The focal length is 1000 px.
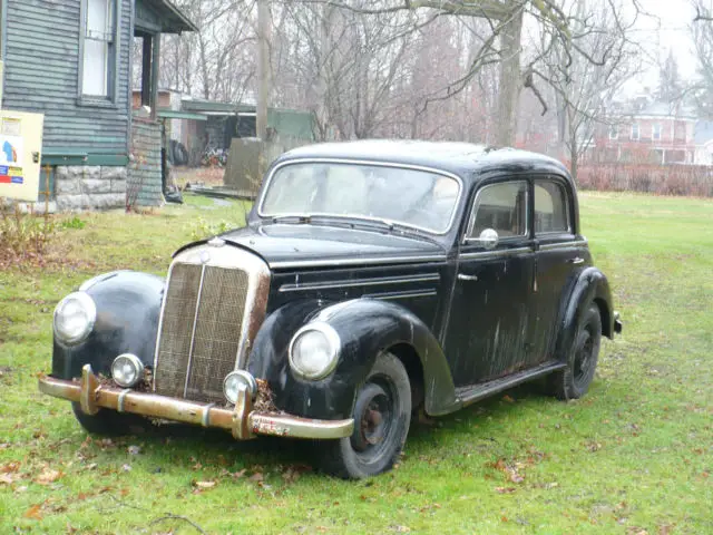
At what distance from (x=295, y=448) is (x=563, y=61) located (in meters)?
12.6

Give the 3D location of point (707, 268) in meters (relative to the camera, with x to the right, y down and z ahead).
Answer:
(6.14, 0.01, 17.38)

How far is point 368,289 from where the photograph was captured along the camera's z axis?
18.8 feet

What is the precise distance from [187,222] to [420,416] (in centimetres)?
1119

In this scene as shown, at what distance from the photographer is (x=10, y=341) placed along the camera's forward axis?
8.54 meters

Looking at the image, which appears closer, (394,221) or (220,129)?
(394,221)

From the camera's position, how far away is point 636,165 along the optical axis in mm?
44500

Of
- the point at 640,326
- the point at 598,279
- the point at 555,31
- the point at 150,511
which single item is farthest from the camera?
the point at 555,31

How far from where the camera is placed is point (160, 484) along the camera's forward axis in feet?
16.8

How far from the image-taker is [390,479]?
5449mm

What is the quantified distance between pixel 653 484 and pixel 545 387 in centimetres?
217

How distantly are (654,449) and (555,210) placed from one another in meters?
2.12

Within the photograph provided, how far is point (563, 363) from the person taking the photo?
25.0 feet

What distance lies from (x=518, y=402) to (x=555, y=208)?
1.53 m

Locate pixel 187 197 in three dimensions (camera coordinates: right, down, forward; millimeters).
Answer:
(-4108, -1695, 24219)

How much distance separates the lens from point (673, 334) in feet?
36.3

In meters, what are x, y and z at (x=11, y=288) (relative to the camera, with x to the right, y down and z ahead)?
(-3.67, 0.22, 10.59)

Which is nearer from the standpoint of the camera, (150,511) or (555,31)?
(150,511)

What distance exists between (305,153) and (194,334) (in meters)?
2.01

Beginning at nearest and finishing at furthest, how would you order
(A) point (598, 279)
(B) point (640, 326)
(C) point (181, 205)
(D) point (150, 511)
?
(D) point (150, 511)
(A) point (598, 279)
(B) point (640, 326)
(C) point (181, 205)

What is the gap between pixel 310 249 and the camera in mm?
5613

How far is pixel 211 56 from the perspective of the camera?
47.7 meters

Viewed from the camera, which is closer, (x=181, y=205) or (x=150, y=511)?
(x=150, y=511)
